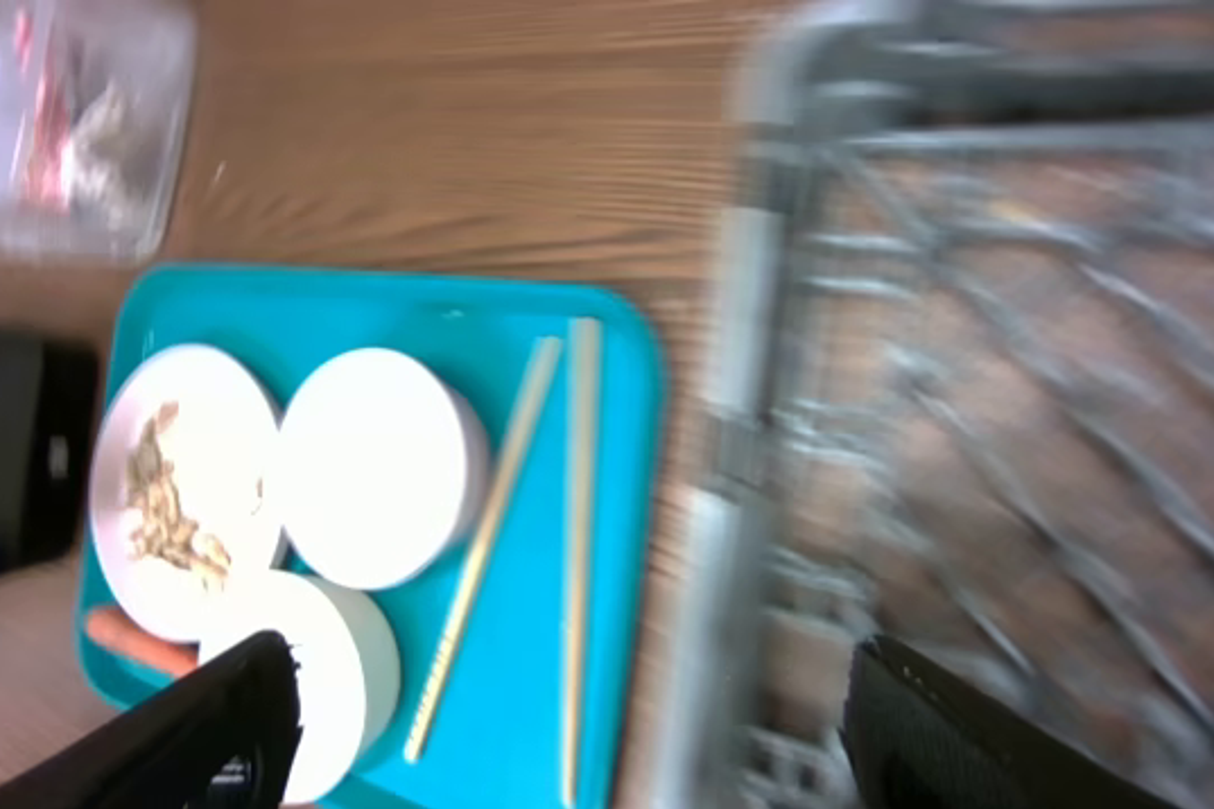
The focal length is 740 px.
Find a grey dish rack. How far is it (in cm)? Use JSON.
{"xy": [1000, 475], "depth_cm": 28.6}
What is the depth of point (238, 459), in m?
0.464
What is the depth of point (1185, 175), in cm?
26.0
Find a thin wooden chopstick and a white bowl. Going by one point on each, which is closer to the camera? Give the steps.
Thin wooden chopstick: at (548, 349), depth ≈ 38.2 cm
White bowl: at (218, 444), depth ≈ 47.2 cm
Comparison: 38.2 < 47.2
Closer to the camera: thin wooden chopstick
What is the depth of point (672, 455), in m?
0.350
